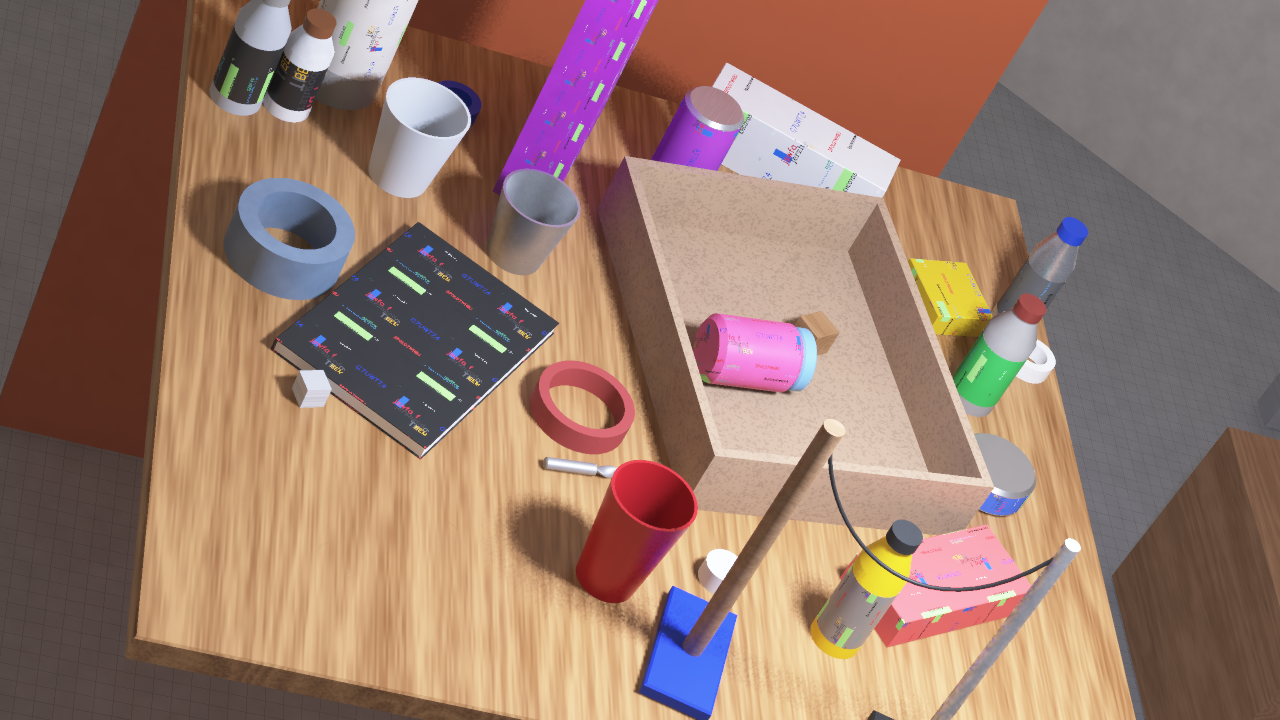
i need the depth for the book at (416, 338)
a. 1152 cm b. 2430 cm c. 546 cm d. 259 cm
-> d
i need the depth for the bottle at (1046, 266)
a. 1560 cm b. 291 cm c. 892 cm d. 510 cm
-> b
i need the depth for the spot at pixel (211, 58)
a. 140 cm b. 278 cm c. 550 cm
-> b
